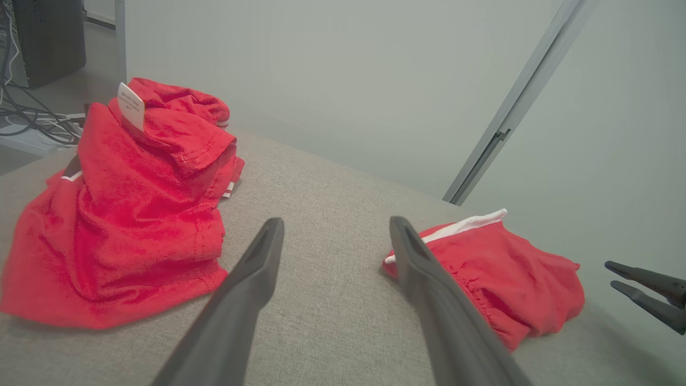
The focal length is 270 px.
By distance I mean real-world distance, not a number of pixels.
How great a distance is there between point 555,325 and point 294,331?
23.9 centimetres

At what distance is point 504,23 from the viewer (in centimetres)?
57.7

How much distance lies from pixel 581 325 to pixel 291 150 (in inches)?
17.40

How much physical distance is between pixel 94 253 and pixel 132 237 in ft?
0.073

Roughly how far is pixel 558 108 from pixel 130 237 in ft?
2.867

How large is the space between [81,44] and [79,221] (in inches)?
74.12

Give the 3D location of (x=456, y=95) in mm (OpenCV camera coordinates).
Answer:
(281, -241, 659)

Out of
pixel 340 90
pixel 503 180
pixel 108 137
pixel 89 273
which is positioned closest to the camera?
pixel 89 273

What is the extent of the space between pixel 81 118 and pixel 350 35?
3.303 feet

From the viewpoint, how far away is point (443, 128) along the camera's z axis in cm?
70.1

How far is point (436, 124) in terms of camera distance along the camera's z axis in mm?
698

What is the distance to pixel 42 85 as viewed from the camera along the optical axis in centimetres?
110.7

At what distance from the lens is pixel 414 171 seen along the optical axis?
76.6 centimetres

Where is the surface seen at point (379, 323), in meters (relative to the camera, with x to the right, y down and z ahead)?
(0.029, 0.103, 0.214)

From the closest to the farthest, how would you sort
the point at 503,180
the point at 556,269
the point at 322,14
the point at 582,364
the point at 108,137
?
the point at 108,137 < the point at 582,364 < the point at 556,269 < the point at 322,14 < the point at 503,180

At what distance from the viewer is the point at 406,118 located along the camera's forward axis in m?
0.693

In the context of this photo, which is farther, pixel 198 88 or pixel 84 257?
pixel 198 88

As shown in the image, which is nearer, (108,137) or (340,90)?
(108,137)

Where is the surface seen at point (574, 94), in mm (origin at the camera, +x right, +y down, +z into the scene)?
(569, -243, 641)

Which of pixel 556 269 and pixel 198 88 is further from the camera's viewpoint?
pixel 198 88

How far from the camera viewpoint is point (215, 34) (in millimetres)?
614

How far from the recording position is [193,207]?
9.58 inches

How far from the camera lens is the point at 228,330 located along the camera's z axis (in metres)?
0.062
